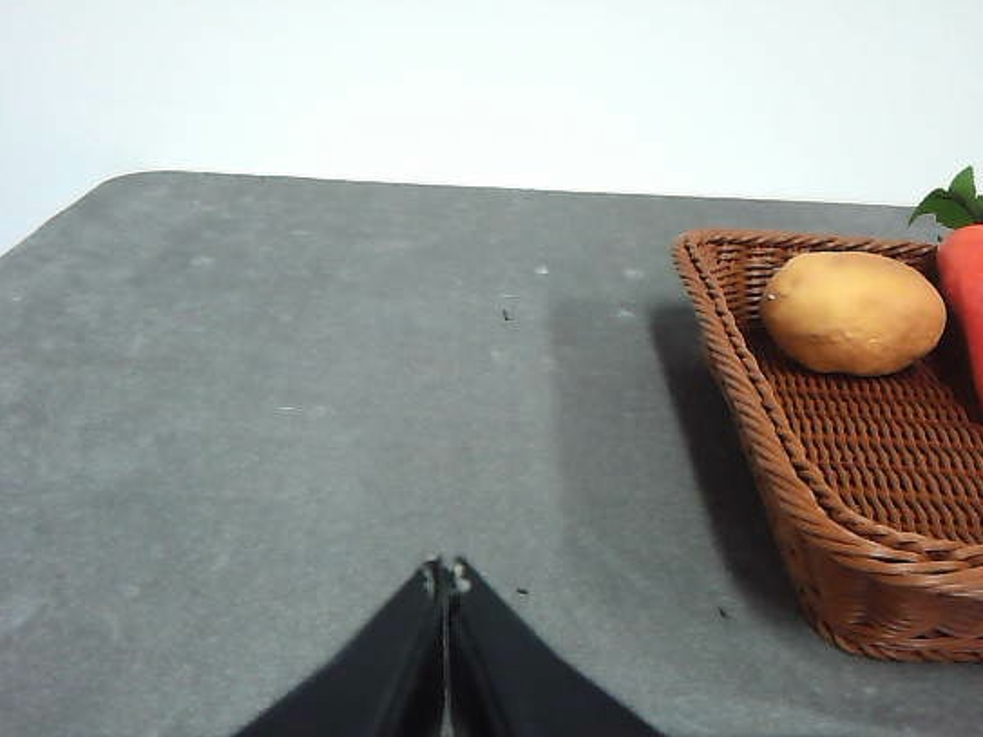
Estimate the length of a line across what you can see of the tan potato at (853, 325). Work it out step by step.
Real size ≈ 6.1 cm
Edge pixels: (853, 252), (853, 373)
Apparent size = 373 - 252 = 121 px
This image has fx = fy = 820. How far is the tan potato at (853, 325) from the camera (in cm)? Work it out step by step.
Distance from the camera = focal length · real size / apparent size = 820 · 6.1 / 121 = 41.3 cm
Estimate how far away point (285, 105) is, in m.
0.708
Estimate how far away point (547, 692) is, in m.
0.088
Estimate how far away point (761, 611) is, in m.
0.296
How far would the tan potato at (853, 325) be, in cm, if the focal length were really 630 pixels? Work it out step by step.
Distance from the camera = focal length · real size / apparent size = 630 · 6.1 / 121 = 31.8 cm
